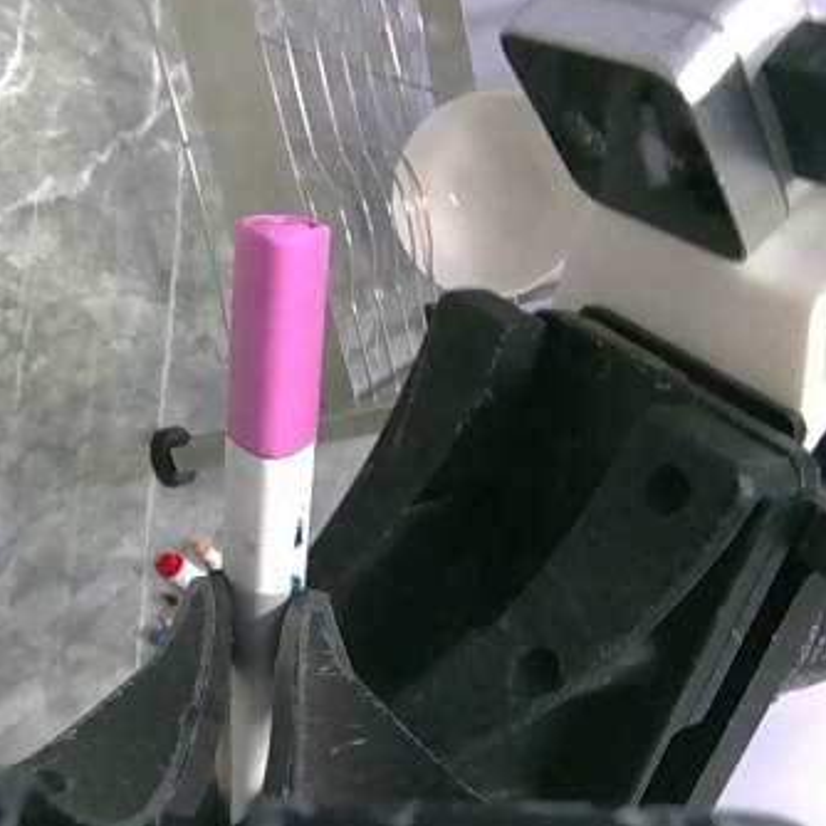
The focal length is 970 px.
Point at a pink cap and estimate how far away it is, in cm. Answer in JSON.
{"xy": [283, 251], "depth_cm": 12.4}
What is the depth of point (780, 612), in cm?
15.1
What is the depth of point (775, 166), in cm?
13.8
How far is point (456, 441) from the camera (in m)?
0.167
